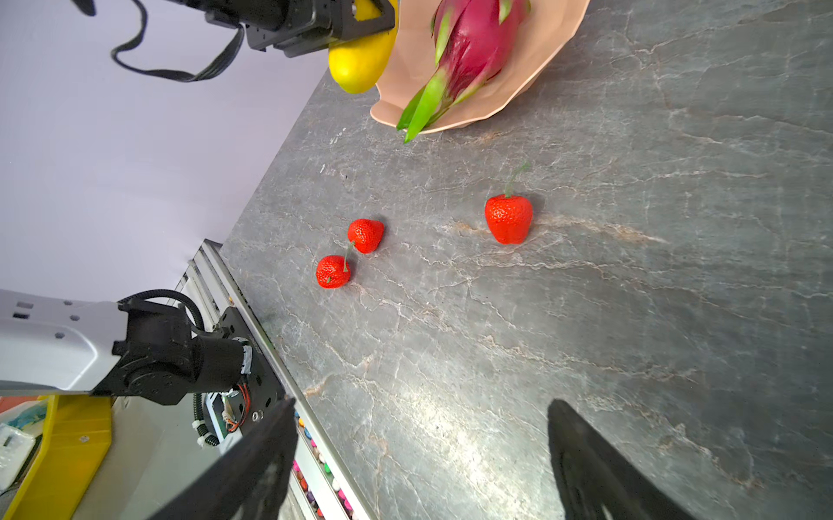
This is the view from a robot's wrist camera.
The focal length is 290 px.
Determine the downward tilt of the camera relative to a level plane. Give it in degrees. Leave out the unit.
53
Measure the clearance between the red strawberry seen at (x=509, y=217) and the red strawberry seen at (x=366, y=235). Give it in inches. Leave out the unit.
5
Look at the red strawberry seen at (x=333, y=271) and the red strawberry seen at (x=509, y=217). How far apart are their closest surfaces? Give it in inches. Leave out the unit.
7
